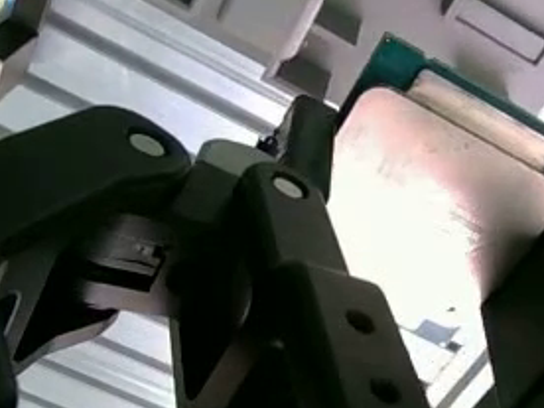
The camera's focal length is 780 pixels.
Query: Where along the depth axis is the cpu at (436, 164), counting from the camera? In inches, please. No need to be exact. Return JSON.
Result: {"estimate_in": 6}
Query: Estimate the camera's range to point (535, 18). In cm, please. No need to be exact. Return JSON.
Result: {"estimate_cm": 38}
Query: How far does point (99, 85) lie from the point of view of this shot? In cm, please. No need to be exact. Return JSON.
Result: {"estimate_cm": 45}
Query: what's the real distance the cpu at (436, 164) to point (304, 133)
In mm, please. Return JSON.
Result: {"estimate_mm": 25}
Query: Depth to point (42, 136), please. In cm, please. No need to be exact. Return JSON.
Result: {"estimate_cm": 10}
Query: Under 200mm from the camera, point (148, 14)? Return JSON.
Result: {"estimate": false}
